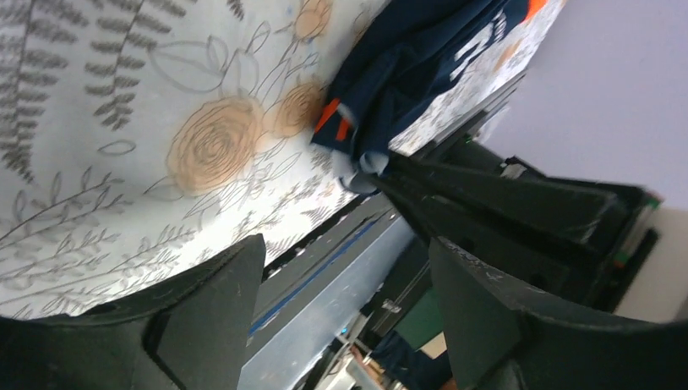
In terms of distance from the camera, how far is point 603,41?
1.858 ft

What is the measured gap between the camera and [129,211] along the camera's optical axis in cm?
11.5

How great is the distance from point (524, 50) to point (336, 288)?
425 millimetres

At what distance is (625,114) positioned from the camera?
0.596 metres

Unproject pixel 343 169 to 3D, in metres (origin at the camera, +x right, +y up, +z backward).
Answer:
(0.000, 0.013, -0.182)

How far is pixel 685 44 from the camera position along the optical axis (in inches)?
20.15

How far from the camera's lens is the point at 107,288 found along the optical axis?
0.128 metres

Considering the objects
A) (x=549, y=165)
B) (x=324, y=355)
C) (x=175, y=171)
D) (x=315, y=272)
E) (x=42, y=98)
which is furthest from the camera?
(x=324, y=355)

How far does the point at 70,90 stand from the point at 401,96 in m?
0.124

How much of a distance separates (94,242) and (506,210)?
151 millimetres

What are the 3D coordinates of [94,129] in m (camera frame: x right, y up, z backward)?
(-0.062, 0.016, -0.090)

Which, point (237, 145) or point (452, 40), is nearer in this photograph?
point (237, 145)

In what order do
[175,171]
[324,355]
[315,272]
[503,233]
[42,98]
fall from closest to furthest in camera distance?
[42,98], [175,171], [503,233], [315,272], [324,355]

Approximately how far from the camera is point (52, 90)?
0.257 ft

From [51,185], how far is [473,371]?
12.0cm

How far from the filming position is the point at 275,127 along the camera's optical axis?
150 mm

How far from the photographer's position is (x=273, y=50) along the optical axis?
0.122 meters

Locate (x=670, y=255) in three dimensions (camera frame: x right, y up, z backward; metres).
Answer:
(0.116, -0.021, -0.125)

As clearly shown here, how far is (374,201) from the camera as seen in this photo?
1.144 feet

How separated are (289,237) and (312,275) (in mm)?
98

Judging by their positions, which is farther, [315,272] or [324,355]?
[324,355]

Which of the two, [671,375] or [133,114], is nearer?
[671,375]

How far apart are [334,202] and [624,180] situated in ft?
2.098
